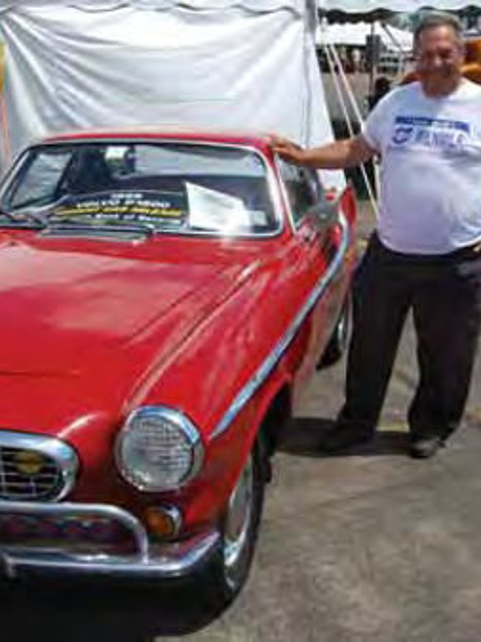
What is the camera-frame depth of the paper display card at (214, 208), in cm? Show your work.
Edges: (187, 203), (251, 222)
Actual span parallel to the image plane ≈ 27.2 cm
Span in the image = √((251 − 187)² + (222 − 203)²) = 67 px
Focal length ≈ 1040 px
Depth = focal length × actual span ÷ span in the image = 1040 × 27.2 ÷ 67 = 422.2 cm
